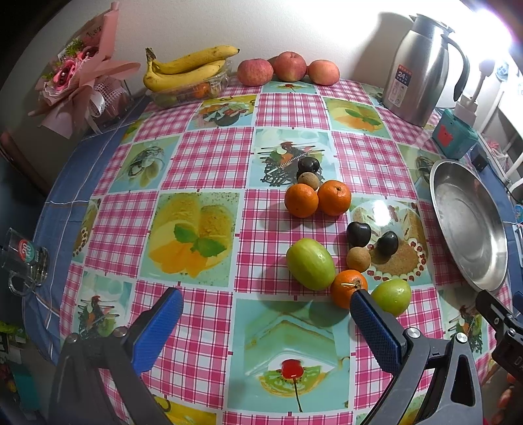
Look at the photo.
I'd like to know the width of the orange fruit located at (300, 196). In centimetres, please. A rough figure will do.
4 centimetres.
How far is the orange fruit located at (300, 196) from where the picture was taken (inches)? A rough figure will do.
8 inches.
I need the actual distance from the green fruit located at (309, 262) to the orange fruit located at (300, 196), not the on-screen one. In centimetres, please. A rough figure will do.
7 centimetres.
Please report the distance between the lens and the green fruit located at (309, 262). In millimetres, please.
168 millimetres.
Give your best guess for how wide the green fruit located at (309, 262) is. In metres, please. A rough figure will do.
0.05 metres.
